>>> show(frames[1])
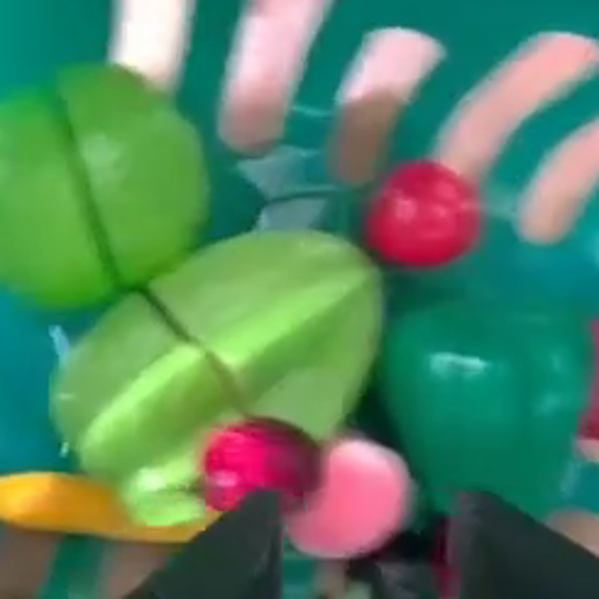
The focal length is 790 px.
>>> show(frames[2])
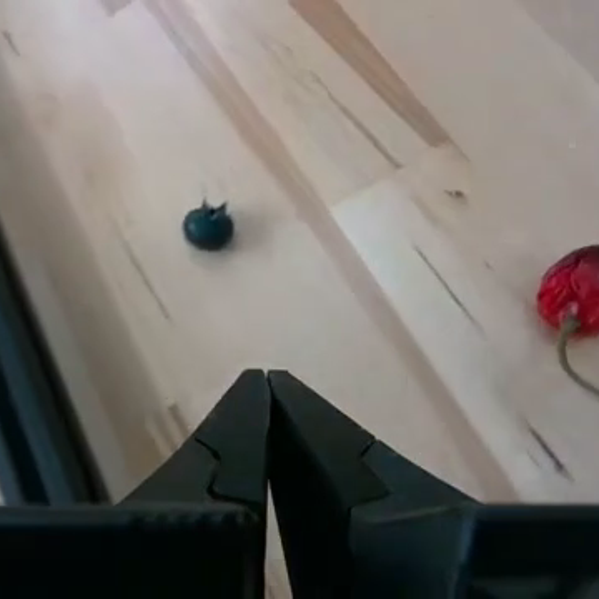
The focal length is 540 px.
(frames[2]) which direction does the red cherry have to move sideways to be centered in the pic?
left
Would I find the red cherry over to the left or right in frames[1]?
right
